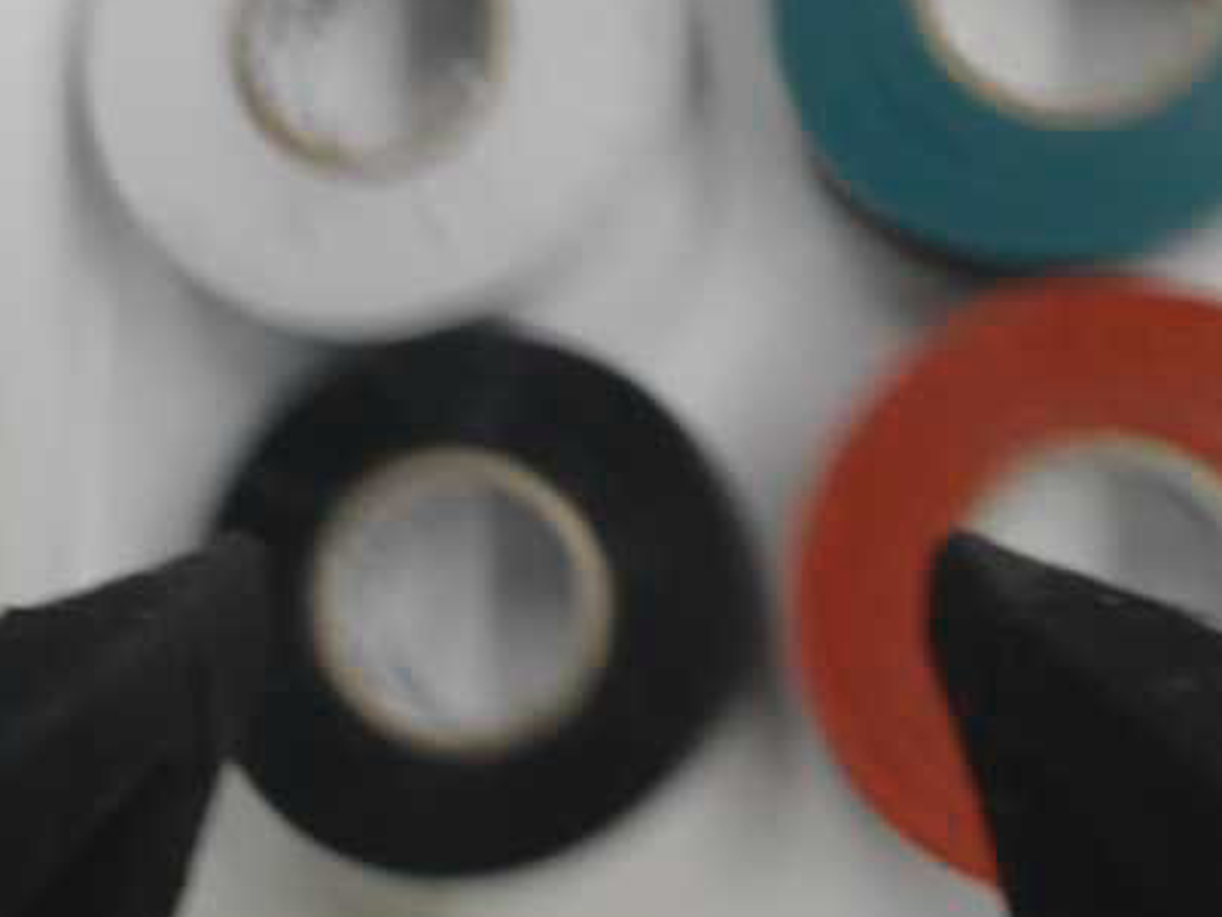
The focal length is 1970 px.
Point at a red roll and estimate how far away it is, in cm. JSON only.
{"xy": [1135, 565], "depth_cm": 24.6}
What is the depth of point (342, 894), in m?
0.265
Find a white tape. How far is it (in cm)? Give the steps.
Position in the image: (385, 50)
Edge pixels: (89, 63), (687, 63)
Apparent span = 687 - 89 = 598 px
Physical span: about 8.3 cm
Depth = focal length * physical span / apparent span = 1970 * 8.3 / 598 = 27.3 cm
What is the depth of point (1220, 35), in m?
0.229
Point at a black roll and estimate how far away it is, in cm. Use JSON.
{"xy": [483, 601], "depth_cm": 26.1}
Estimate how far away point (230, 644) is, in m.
0.161
